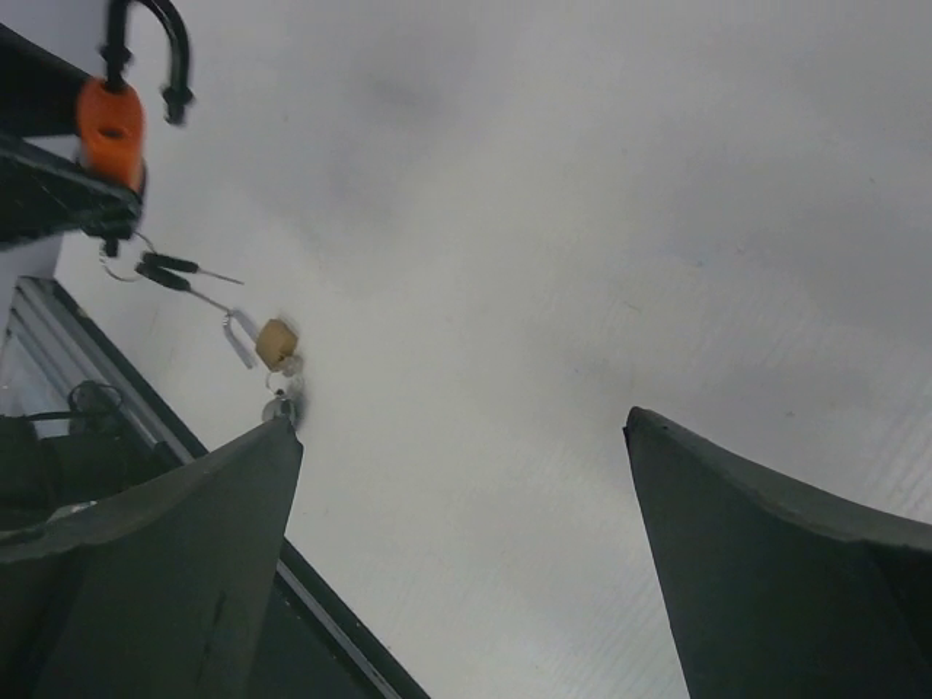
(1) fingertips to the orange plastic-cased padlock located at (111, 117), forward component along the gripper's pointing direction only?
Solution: around 10.7 cm
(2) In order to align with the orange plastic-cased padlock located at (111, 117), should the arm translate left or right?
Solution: left
